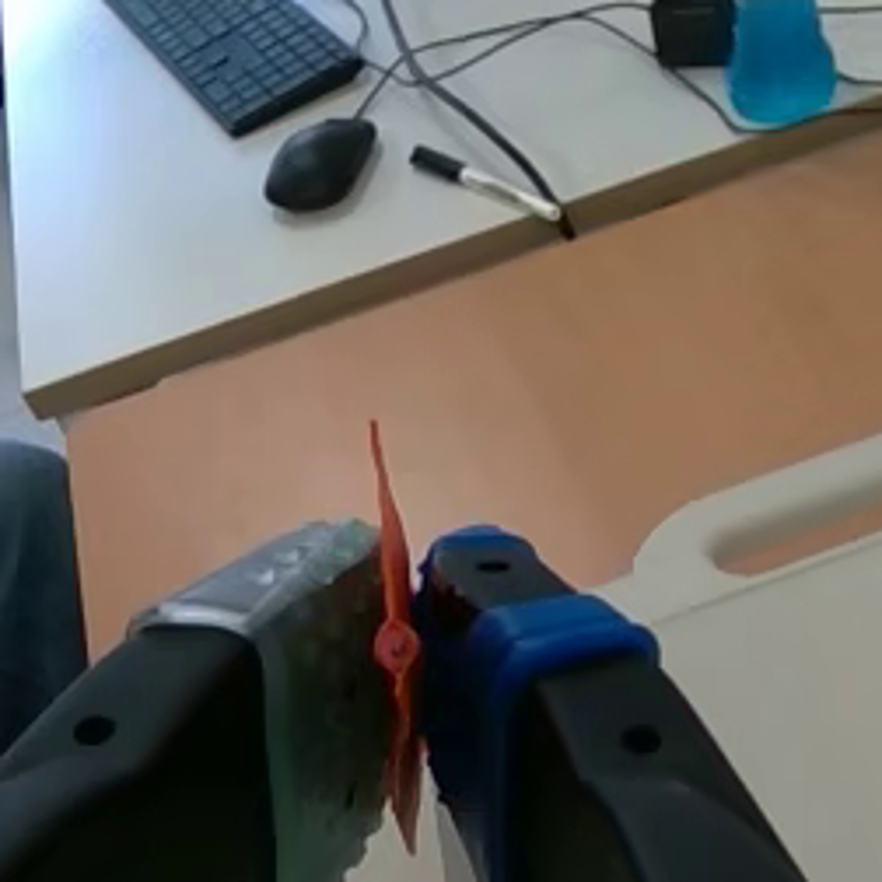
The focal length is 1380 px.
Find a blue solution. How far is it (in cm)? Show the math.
Position in the image: (782, 57)
Opposite edges: (736, 47), (827, 47)
Apparent size = 827 - 736 = 91 px
Physical size ≈ 5.7 cm
Depth = focal length * physical size / apparent size = 1380 * 5.7 / 91 = 86.4 cm
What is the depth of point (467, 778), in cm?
11.3
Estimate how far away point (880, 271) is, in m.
0.76
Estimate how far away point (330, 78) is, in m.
1.00
